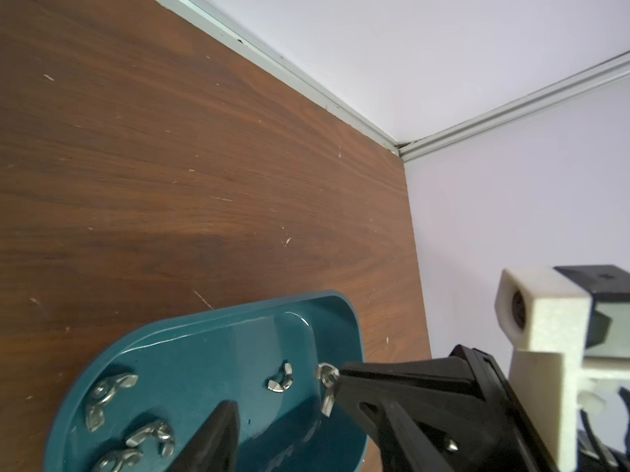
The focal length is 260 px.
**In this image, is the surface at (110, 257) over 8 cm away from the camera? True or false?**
true

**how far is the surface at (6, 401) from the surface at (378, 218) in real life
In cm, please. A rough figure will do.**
51 cm

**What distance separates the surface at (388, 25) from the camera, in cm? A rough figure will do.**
36 cm

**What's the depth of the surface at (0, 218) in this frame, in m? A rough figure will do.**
0.14 m

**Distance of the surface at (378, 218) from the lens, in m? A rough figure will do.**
0.53 m

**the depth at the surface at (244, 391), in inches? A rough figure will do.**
9 in

